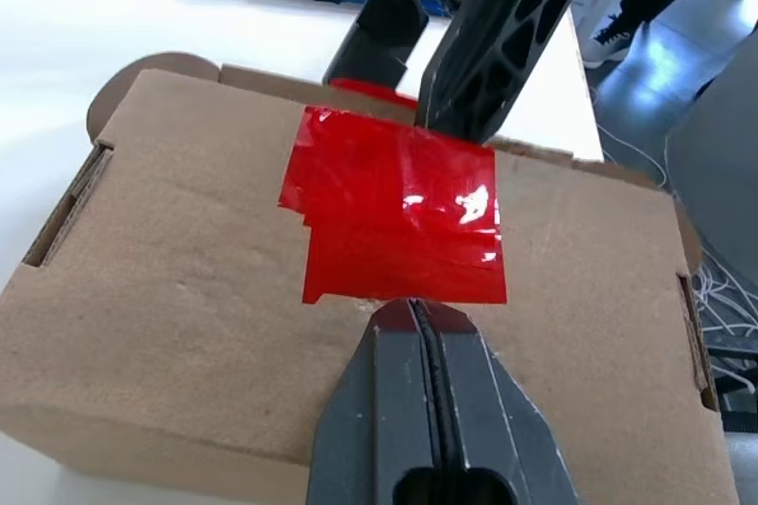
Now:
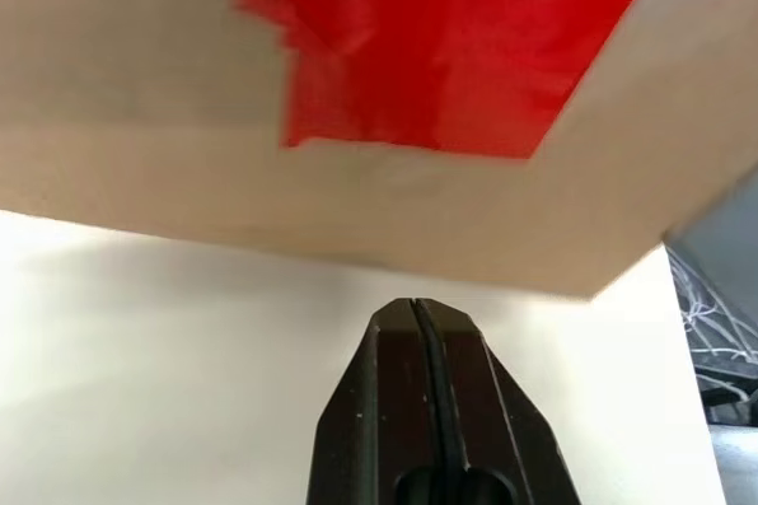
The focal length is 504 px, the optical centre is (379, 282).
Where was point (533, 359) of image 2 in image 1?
hidden
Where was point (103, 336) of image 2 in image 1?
hidden
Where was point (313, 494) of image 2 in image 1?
on the gripper
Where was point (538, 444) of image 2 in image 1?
on the gripper
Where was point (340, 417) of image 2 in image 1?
on the gripper
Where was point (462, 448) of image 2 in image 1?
on the gripper
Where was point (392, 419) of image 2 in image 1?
on the gripper
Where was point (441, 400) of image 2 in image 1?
on the gripper
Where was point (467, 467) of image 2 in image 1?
on the gripper
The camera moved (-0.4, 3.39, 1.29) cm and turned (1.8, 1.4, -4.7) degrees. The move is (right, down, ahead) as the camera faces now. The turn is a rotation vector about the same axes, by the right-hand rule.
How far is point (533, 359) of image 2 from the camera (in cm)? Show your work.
Same point in image 1: hidden, so can't triangulate
Depth ~ 15.1 cm
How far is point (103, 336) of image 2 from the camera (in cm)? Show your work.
Same point in image 1: hidden, so can't triangulate
Depth ~ 12.7 cm
